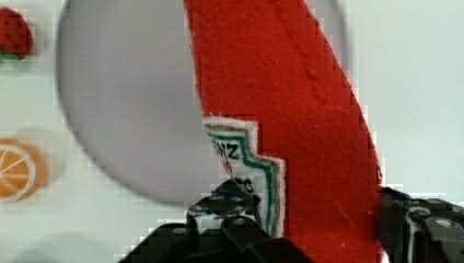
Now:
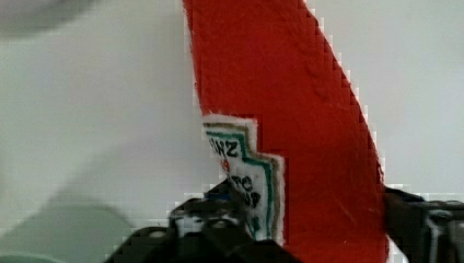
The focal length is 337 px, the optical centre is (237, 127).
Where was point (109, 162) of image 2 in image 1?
out of view
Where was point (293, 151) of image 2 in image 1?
moved
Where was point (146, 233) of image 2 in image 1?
on the gripper
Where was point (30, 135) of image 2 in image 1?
out of view
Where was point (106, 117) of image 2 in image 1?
out of view
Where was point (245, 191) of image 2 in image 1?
moved
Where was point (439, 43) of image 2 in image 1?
out of view
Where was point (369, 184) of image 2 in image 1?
moved
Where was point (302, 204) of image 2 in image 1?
moved
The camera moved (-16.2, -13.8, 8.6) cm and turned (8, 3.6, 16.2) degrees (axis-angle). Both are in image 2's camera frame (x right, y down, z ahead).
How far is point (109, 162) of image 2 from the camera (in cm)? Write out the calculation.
Match in image 1: out of view, so can't triangulate
Depth by eye ≈ 21.5 cm
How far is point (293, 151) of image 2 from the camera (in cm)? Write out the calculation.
Match in image 1: it moved, so can't triangulate
Depth by eye ≈ 13.9 cm
